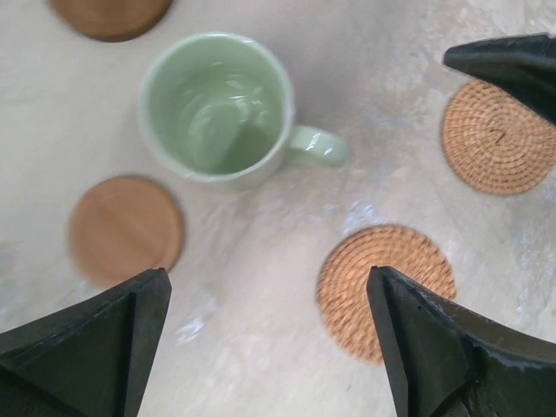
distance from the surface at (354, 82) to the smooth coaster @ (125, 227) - 8.5 inches
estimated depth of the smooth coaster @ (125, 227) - 11.5 inches
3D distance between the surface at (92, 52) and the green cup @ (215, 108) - 4.4 inches
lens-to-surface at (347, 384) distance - 11.3 inches
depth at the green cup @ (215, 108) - 11.9 inches
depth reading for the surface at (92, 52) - 12.1 inches
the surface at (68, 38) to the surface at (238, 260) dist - 9.0 inches
